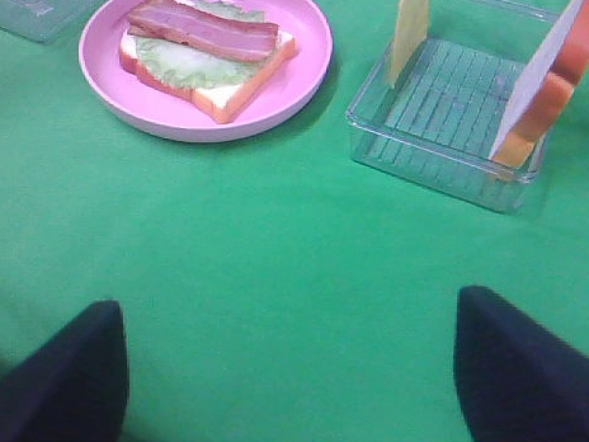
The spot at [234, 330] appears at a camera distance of 15.2in.
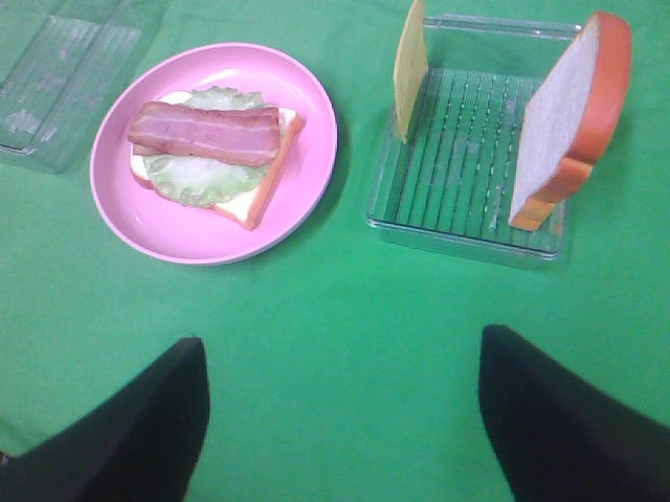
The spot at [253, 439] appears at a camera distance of 14.2in.
